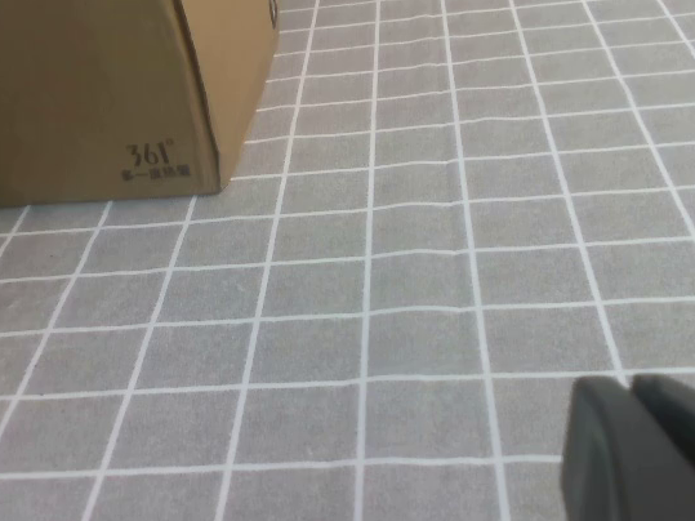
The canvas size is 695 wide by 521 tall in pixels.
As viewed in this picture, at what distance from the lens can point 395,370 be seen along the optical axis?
12.13 inches

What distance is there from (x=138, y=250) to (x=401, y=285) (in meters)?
0.138

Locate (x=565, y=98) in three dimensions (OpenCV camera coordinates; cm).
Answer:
(12.7, -9.4, 46.4)

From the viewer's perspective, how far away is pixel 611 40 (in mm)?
517

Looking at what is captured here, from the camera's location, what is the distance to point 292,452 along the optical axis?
0.925 feet

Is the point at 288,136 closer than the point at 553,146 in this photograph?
No

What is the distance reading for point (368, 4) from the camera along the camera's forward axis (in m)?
0.614

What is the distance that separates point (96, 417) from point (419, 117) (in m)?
0.260

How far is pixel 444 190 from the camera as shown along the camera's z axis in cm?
40.4

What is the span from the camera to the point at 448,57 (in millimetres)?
525

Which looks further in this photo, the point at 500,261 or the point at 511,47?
the point at 511,47

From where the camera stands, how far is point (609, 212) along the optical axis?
1.231ft

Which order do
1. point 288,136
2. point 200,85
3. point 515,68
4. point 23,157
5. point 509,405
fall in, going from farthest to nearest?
point 515,68 > point 288,136 > point 23,157 > point 200,85 > point 509,405

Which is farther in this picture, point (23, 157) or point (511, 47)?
point (511, 47)

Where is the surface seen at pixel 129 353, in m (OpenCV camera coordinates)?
(-0.094, 0.040, 0.331)

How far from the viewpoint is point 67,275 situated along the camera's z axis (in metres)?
0.381

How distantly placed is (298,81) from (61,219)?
186 millimetres

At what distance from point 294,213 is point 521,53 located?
0.212 metres

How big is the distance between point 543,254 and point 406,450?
125mm

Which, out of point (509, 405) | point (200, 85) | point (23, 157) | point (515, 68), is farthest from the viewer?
point (515, 68)

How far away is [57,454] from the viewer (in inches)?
11.52

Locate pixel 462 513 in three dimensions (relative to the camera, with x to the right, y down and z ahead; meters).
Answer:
(0.038, 0.084, 0.255)

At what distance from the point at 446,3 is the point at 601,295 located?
342 millimetres
